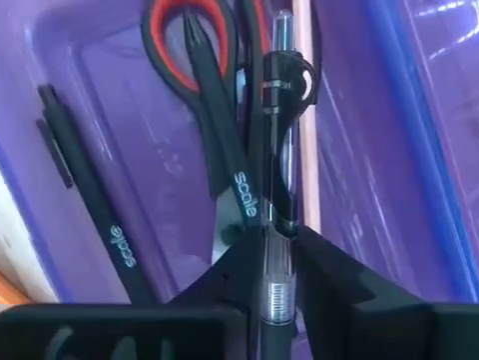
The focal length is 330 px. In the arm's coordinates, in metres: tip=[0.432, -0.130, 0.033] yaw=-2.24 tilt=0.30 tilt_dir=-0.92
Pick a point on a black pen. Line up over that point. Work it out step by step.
Black pen: pixel (276, 150)
Where the gripper would land: (277, 237)
Offset right in the picture ≈ -0.002 m
Offset up in the picture ≈ 0.029 m
Picture right, in the arm's axes = (cos(yaw), sin(yaw)) = (cos(-2.24), sin(-2.24)) = (-0.620, -0.784)
Picture up, in the arm's axes = (-sin(yaw), cos(yaw)) = (0.784, -0.620)
Move = offset right * picture right + offset up * picture up = -0.002 * (-0.620, -0.784) + 0.029 * (0.784, -0.620) = (0.024, -0.016) m
New position = tip + move = (0.432, -0.130) + (0.024, -0.016) = (0.456, -0.146) m
Distance to move = sqrt(0.024^2 + (-0.016)^2) = 0.029 m
Already lined up (within 0.02 m)? 0.029 >= 0.02, so no
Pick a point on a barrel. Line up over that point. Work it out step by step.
Barrel: pixel (273, 261)
Where the gripper would land: (277, 237)
Offset right in the picture ≈ -0.003 m
Offset up in the picture ≈ -0.005 m
Picture right, in the arm's axes = (cos(yaw), sin(yaw)) = (cos(-2.24), sin(-2.24)) = (-0.620, -0.784)
Picture up, in the arm's axes = (-sin(yaw), cos(yaw)) = (0.784, -0.620)
Move = offset right * picture right + offset up * picture up = -0.003 * (-0.620, -0.784) + (-0.005) * (0.784, -0.620) = (-0.002, 0.005) m
New position = tip + move = (0.432, -0.130) + (-0.002, 0.005) = (0.430, -0.125) m
Distance to move = sqrt((-0.002)^2 + 0.005^2) = 0.005 m
Already lined up (within 0.02 m)? 0.005 < 0.02, so yes
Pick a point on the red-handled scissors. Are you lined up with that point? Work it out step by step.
Red-handled scissors: pixel (186, 38)
Where the gripper would land: (277, 237)
Offset right in the picture ≈ -0.033 m
Offset up in the picture ≈ 0.075 m
Picture right, in the arm's axes = (cos(yaw), sin(yaw)) = (cos(-2.24), sin(-2.24)) = (-0.620, -0.784)
Picture up, in the arm's axes = (-sin(yaw), cos(yaw)) = (0.784, -0.620)
Move = offset right * picture right + offset up * picture up = -0.033 * (-0.620, -0.784) + 0.075 * (0.784, -0.620) = (0.079, -0.021) m
New position = tip + move = (0.432, -0.130) + (0.079, -0.021) = (0.511, -0.151) m
Distance to move = sqrt(0.079^2 + (-0.021)^2) = 0.082 m
Lined up (within 0.02 m)? 0.082 >= 0.02, so no
